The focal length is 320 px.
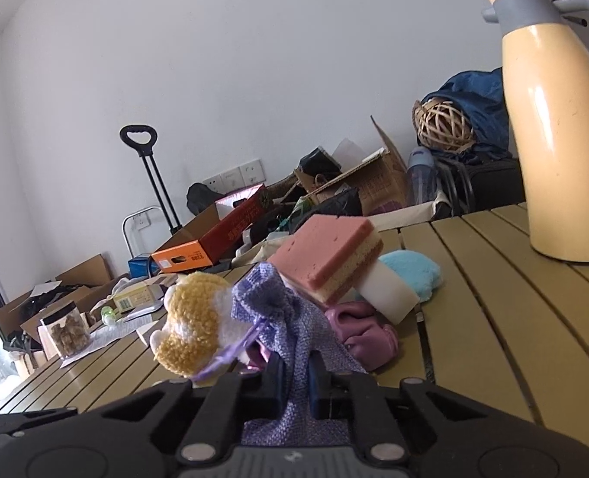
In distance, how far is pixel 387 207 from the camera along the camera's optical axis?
2.392 feet

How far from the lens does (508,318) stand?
0.214 meters

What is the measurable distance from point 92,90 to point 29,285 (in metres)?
1.224

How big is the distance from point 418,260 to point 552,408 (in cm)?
20.5

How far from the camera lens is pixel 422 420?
0.062m

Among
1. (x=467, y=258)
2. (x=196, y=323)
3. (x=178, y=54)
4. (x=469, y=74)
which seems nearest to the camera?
(x=196, y=323)

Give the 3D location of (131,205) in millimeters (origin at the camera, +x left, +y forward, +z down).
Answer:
(773, 1393, -177)

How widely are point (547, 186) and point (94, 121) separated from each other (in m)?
1.743

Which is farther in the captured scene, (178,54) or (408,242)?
(178,54)

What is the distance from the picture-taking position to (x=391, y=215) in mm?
619

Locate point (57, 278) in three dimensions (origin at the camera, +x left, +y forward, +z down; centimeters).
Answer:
(148.6, 161.2, 19.3)

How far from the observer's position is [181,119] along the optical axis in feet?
4.033

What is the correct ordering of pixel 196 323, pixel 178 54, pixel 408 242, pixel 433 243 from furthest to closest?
pixel 178 54, pixel 408 242, pixel 433 243, pixel 196 323

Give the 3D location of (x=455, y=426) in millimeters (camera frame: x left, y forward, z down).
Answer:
(-36, 56, 40)

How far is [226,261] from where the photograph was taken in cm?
76.9

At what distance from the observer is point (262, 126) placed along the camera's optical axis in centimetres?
116.9

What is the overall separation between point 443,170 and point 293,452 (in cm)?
62.5

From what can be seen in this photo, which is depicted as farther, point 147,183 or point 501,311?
point 147,183

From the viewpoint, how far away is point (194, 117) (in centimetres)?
121.6

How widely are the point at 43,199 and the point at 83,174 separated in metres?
0.441

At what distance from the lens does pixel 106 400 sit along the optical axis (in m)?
0.289

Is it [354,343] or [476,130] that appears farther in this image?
[476,130]

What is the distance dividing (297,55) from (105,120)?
0.954m
